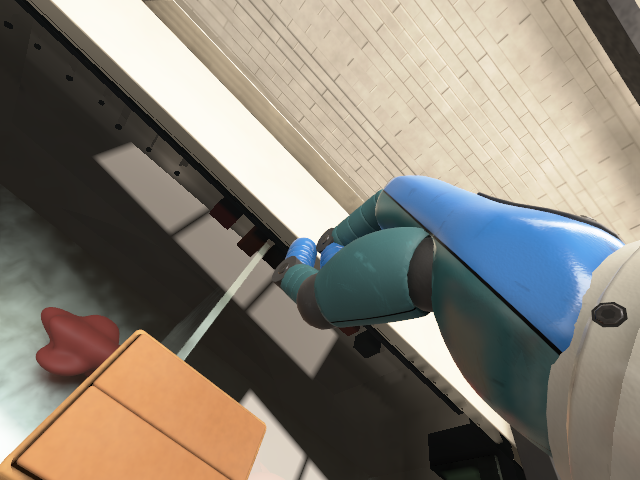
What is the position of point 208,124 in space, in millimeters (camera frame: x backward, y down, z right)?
(-581, -228, -220)

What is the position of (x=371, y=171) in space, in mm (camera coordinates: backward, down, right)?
(-2519, -585, 440)

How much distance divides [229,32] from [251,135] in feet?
7.043

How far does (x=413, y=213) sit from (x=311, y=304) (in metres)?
0.049

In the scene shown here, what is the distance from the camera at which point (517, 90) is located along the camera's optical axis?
2.016 meters

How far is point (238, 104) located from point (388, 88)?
71.40 inches

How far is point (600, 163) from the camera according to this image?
2106 mm

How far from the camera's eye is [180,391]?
223 mm

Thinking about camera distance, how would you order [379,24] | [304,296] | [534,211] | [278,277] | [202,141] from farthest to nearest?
[379,24], [202,141], [278,277], [304,296], [534,211]

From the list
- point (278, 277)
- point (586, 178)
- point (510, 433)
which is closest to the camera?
point (278, 277)

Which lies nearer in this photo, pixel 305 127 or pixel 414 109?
pixel 414 109

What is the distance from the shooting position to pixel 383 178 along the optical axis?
8.280ft

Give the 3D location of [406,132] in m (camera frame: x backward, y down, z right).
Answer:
(-2.307, -0.841, 0.677)

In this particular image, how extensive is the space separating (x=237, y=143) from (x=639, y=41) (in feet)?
7.040

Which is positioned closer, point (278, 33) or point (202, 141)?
point (202, 141)

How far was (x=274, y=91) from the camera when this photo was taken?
2.390 metres

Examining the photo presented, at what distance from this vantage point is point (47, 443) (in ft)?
0.537

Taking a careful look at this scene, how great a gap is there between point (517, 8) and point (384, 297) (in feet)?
8.388

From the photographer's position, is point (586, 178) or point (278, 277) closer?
point (278, 277)

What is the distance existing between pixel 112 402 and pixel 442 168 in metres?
2.545

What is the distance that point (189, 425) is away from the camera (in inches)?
8.46

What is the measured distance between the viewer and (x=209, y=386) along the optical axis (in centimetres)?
24.0

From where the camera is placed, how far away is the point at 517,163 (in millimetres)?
2230
